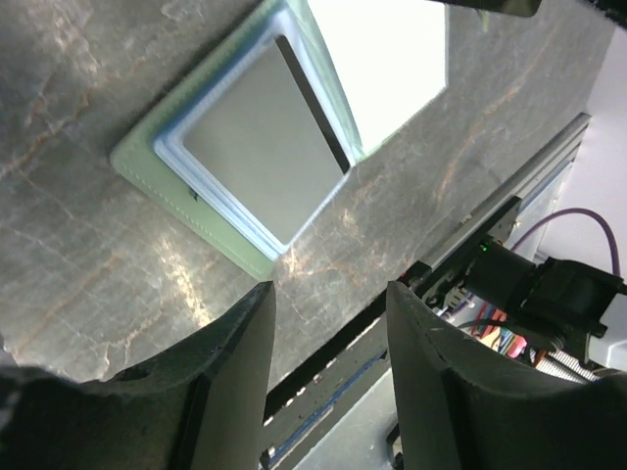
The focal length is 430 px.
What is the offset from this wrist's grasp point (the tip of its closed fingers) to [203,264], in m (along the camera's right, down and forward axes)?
(-0.056, -0.005, 0.047)

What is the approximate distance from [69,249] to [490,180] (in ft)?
1.223

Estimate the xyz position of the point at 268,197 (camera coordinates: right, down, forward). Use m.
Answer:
(-0.019, -0.017, 0.188)

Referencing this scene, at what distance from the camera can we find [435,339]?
0.296 ft

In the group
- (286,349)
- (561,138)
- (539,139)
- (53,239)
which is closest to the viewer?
(53,239)

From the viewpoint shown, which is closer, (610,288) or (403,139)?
(403,139)

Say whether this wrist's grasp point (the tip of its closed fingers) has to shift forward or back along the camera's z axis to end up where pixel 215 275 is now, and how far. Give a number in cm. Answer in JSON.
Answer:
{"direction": "forward", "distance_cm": 5.6}

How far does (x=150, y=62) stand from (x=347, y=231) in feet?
0.527

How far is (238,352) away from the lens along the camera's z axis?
8.9 cm

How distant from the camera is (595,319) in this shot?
35.8cm

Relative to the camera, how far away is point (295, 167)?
0.191m

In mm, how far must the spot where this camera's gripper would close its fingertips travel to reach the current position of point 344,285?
154

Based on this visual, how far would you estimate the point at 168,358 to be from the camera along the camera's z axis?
0.082 m

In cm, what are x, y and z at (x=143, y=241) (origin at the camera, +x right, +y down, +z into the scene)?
(-6.5, 0.2, 16.7)

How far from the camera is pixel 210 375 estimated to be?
0.072 metres

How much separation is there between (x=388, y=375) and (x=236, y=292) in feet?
1.025

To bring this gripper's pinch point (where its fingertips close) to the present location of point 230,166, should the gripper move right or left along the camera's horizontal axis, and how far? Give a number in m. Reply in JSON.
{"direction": "left", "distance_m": 0.038}

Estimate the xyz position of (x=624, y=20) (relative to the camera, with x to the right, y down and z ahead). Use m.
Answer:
(0.094, -0.065, 0.122)

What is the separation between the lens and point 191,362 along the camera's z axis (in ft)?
0.260

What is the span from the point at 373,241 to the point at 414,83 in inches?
4.44

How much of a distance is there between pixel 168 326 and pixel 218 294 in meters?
0.028

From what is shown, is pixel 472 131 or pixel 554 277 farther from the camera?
pixel 554 277

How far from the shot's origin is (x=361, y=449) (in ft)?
1.796

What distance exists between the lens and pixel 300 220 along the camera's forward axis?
0.697ft

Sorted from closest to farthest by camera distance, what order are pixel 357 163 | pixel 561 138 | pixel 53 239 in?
pixel 53 239, pixel 357 163, pixel 561 138

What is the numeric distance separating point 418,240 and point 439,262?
0.243ft

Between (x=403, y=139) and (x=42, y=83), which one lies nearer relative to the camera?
(x=42, y=83)
